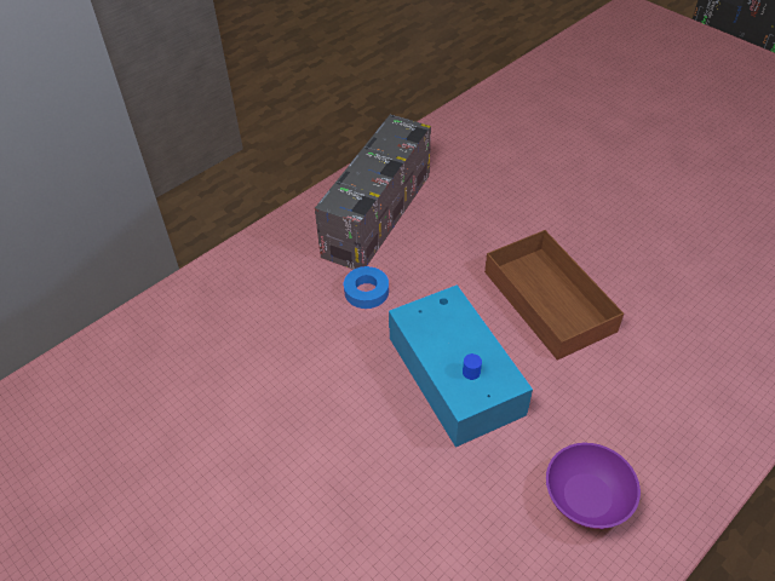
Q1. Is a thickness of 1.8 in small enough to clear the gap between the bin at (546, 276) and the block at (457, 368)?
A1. yes

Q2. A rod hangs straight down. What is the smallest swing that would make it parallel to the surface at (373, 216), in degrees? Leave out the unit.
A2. 1

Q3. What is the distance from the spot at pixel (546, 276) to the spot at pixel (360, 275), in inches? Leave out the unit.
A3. 10.9

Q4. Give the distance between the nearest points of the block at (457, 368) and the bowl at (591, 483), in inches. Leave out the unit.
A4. 2.9

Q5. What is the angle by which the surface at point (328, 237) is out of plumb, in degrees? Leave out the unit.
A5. 0

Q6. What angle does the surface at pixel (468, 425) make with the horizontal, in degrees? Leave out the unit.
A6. 90

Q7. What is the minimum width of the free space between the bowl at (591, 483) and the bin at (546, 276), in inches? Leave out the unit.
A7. 5.7

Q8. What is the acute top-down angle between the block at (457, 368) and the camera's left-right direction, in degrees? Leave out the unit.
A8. 64

